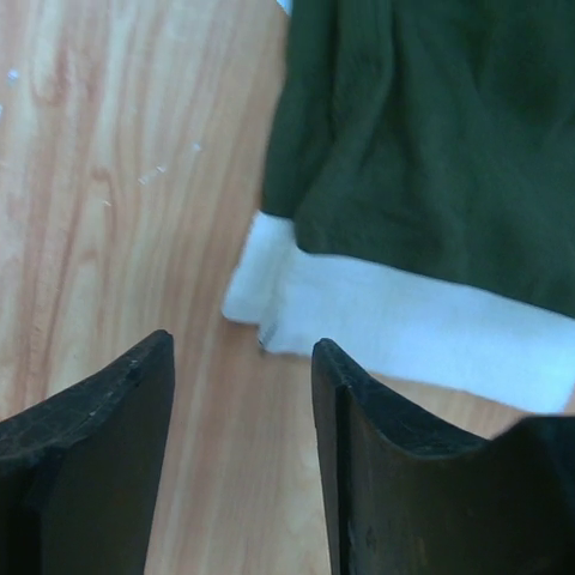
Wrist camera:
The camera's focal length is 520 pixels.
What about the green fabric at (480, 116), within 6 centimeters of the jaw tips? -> no
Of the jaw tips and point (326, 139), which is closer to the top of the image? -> point (326, 139)
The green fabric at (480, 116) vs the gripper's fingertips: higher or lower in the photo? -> higher
